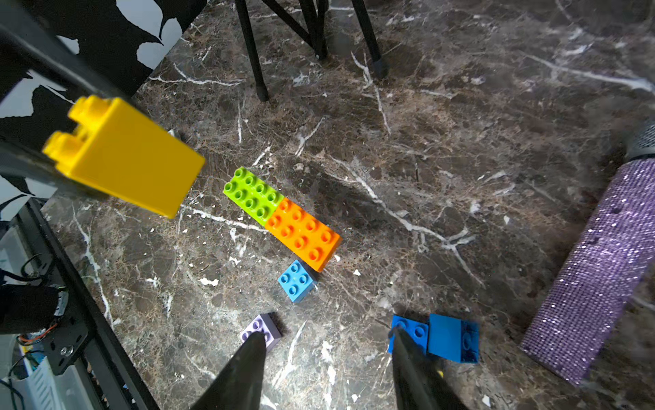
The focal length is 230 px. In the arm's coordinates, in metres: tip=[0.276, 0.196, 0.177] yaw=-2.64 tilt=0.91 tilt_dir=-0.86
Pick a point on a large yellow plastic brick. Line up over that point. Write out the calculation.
Large yellow plastic brick: at (124, 156)
Spot straight below the gripper: (366, 329)
Gap right in the image ≈ -0.069 m
Gap up in the image ≈ 0.063 m
Image right, in the arm's axes = (cos(yaw), sin(yaw)) = (cos(-2.64), sin(-2.64)) = (-0.877, -0.481)
Image up, in the arm's axes = (-sin(yaw), cos(yaw)) = (0.481, -0.877)
Move = gap right × image right + gap up × image up = -0.069 × (-0.877, -0.481) + 0.063 × (0.481, -0.877) = (0.091, -0.022) m
New position = tip + move = (0.276, 0.196) + (0.091, -0.022) = (0.367, 0.174) m
Distance to move = √(0.091² + (-0.022)²) = 0.094 m
Already lined up (within 0.02 m)? 0.094 ≥ 0.02, so no
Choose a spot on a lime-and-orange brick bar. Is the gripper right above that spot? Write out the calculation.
Lime-and-orange brick bar: at (284, 217)
Spot straight below the gripper: (366, 329)
Gap right in the image ≈ -0.055 m
Gap up in the image ≈ 0.084 m
Image right, in the arm's axes = (cos(yaw), sin(yaw)) = (cos(-2.64), sin(-2.64)) = (-0.877, -0.481)
Image up, in the arm's axes = (-sin(yaw), cos(yaw)) = (0.481, -0.877)
Move = gap right × image right + gap up × image up = -0.055 × (-0.877, -0.481) + 0.084 × (0.481, -0.877) = (0.089, -0.047) m
New position = tip + move = (0.276, 0.196) + (0.089, -0.047) = (0.365, 0.149) m
Distance to move = √(0.089² + (-0.047)²) = 0.101 m
Lined up (within 0.02 m)? 0.101 ≥ 0.02, so no
